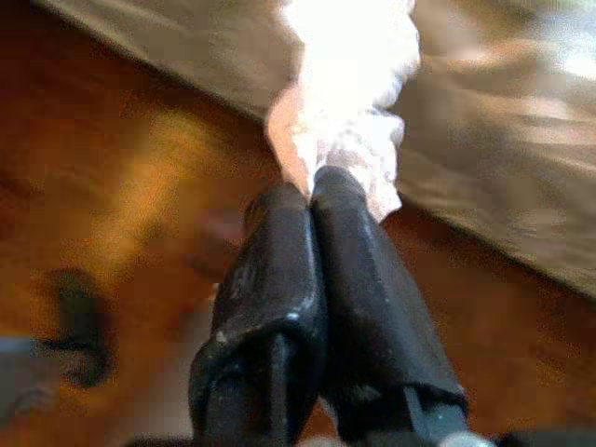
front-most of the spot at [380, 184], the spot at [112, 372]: The spot at [380, 184]
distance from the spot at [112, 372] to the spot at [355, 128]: 70.7 cm
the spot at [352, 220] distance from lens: 6.6 cm
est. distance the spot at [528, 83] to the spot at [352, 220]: 21.2 cm
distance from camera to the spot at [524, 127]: 22.9 cm
